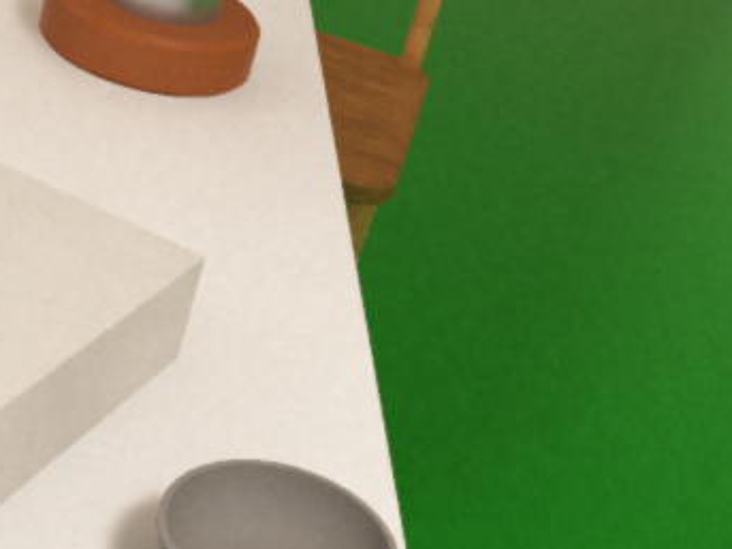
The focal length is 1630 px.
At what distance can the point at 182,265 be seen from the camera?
670mm

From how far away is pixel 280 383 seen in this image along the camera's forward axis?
0.713 metres

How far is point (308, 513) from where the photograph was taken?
0.612 m

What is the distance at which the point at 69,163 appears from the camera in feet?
2.752

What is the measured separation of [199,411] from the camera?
26.66 inches

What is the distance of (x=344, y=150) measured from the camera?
1.786 meters
